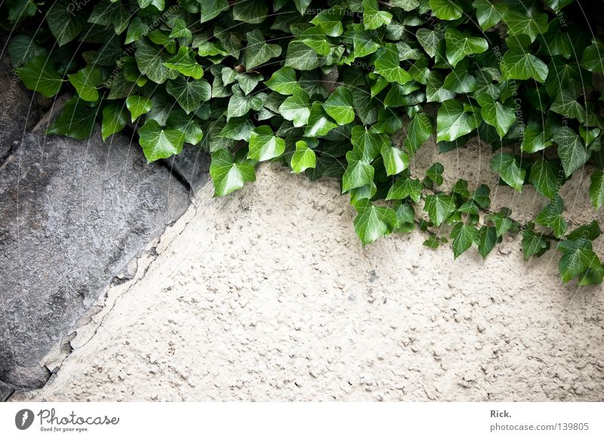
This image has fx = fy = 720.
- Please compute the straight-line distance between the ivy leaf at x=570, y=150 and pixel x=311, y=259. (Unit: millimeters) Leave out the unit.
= 373
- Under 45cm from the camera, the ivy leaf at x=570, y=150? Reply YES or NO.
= NO.
